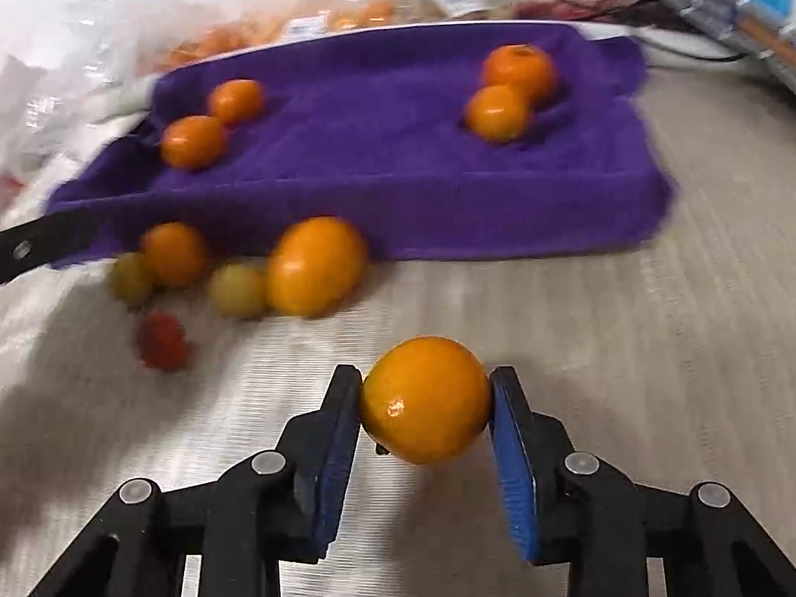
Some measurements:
As far as I can tell, the smooth orange near (426,398) is 10 centimetres from the camera.
The true width of the smooth orange near (426,398) is 3 centimetres.
Seen from the camera, the smaller orange near (498,115) lies at a depth of 22 centimetres.
The purple towel near (361,135) lies at roughly 26 centimetres from the camera.
